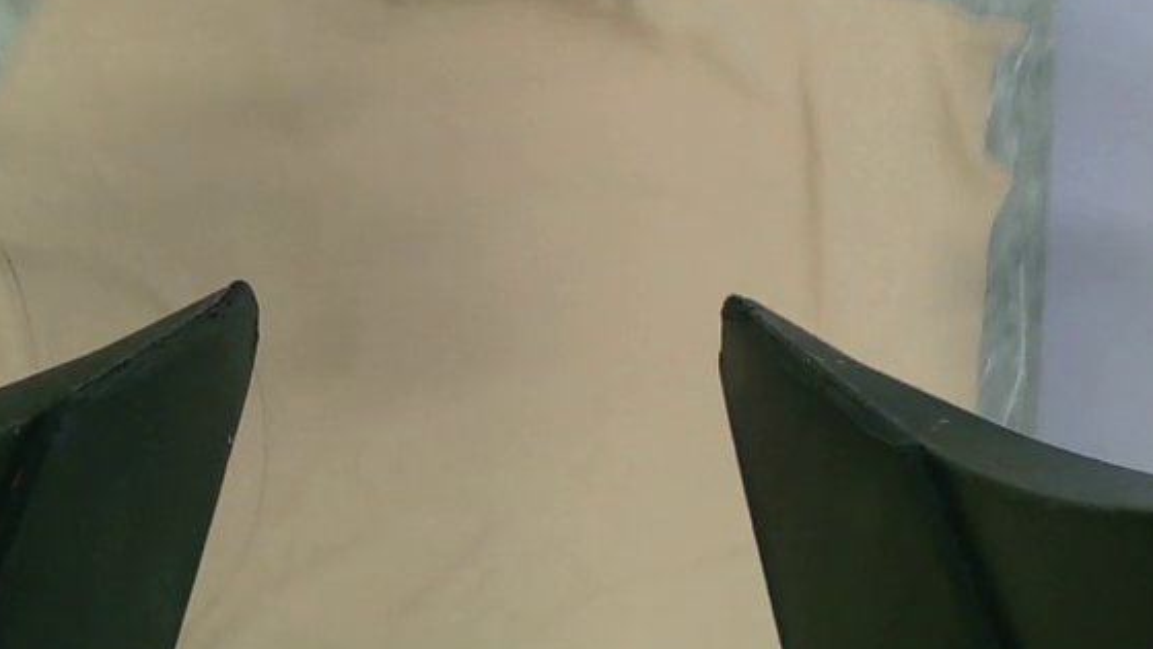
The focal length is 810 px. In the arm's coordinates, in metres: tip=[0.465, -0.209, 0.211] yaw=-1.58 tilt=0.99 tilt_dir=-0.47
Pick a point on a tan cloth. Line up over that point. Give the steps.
Tan cloth: pixel (318, 71)
Going straight down, the gripper lands at: (226, 244)
Offset right in the image ≈ 0.034 m
Offset up in the image ≈ 0.068 m
Image right, in the arm's axes = (cos(yaw), sin(yaw)) = (cos(-1.58), sin(-1.58)) = (-0.009, -1.000)
Image up, in the arm's axes = (-sin(yaw), cos(yaw)) = (1.000, -0.009)
Move = offset right × image right + offset up × image up = 0.034 × (-0.009, -1.000) + 0.068 × (1.000, -0.009) = (0.068, -0.035) m
Target = tip + move = (0.465, -0.209) + (0.068, -0.035) = (0.533, -0.244) m
Distance to move = √(0.068² + (-0.035)²) = 0.076 m
Lined up before moving (within 0.02 m)? 0.076 ≥ 0.02, so no
